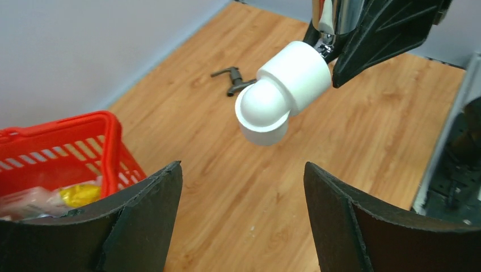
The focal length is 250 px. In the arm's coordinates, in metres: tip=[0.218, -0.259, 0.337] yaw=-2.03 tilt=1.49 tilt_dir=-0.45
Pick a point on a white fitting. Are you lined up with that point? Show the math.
White fitting: at (292, 82)
Spot straight below the gripper: (270, 255)
Error right in the picture ≈ 0.033 m
Error up in the picture ≈ 0.034 m
Picture right, in the arm's axes = (cos(yaw), sin(yaw)) = (cos(-2.03), sin(-2.03)) = (-0.443, -0.896)
Picture up, in the arm's axes = (-sin(yaw), cos(yaw)) = (0.896, -0.443)
Move = error right × picture right + error up × picture up = 0.033 × (-0.443, -0.896) + 0.034 × (0.896, -0.443) = (0.016, -0.045) m
New position = tip + move = (0.218, -0.259) + (0.016, -0.045) = (0.234, -0.304) m
Length of the move = √(0.016² + (-0.045)²) = 0.048 m
Lined up (within 0.02 m)? 0.048 ≥ 0.02, so no
